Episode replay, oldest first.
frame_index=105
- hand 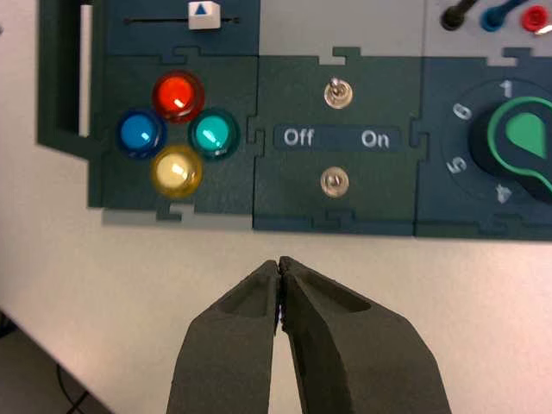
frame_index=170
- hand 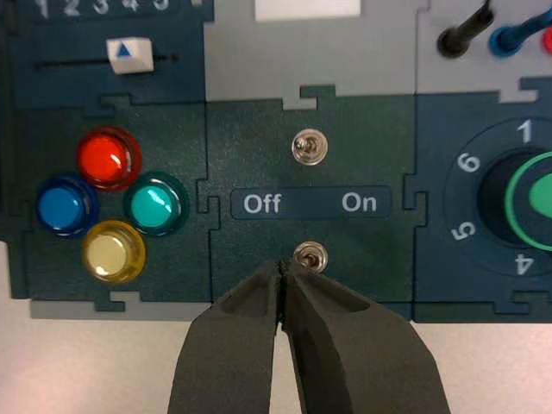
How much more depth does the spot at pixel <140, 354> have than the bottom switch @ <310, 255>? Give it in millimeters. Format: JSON {"estimate_mm": 101}
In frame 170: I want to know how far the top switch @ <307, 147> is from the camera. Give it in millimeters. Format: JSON {"estimate_mm": 174}
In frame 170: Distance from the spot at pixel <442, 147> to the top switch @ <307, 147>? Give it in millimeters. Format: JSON {"estimate_mm": 62}
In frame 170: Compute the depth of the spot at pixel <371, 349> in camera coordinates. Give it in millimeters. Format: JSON {"estimate_mm": 73}
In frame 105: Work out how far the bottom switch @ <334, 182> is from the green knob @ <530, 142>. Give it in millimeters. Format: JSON {"estimate_mm": 106}
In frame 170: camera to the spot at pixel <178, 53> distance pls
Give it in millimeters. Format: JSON {"estimate_mm": 173}
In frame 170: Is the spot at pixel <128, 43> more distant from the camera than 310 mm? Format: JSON {"estimate": false}
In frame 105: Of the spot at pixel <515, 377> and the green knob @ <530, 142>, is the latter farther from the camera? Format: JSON {"estimate": false}
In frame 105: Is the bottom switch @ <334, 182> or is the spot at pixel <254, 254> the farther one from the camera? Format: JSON {"estimate": "spot at pixel <254, 254>"}
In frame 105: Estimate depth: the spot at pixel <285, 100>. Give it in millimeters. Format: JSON {"estimate_mm": 225}
